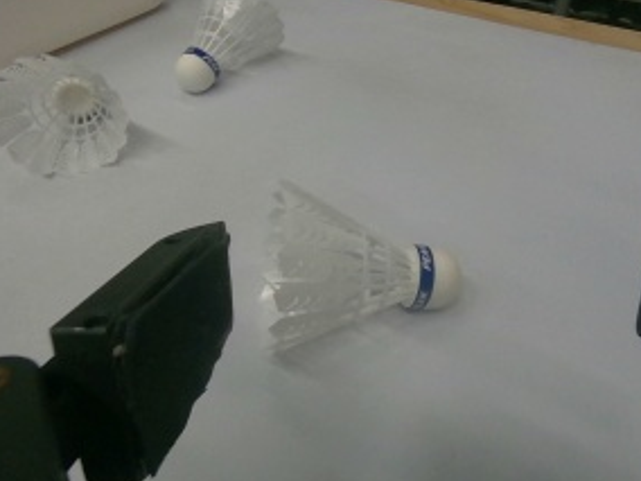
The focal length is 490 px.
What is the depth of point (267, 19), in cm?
34.3
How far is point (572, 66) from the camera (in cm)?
36.8
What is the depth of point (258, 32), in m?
0.342
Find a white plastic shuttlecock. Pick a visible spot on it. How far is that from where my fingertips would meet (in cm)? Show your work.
Where the fingertips would meet: at (424, 251), depth ≈ 11.2 cm
White plastic shuttlecock: at (55, 116), depth ≈ 26.5 cm
Ahead = object depth - fingertip depth = 26.5 - 11.2 = 15.3 cm
Right of the fingertips ≈ -18.9 cm
Down from the fingertips ≈ -6.4 cm
Straight-line distance = √(ahead² + right² + down²) = √(15.3² + (-18.9)² + (-6.4)²) = 25.1 cm
